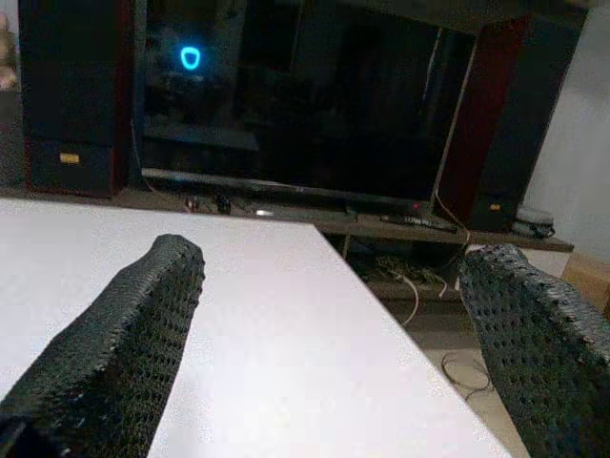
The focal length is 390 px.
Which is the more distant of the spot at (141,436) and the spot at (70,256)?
spot at (70,256)

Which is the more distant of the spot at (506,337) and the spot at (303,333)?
spot at (303,333)

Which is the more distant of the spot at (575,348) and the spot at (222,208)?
spot at (222,208)

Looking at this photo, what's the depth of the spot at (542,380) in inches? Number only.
3

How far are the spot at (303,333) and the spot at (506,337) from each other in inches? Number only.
15

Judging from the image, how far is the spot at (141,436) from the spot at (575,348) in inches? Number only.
3

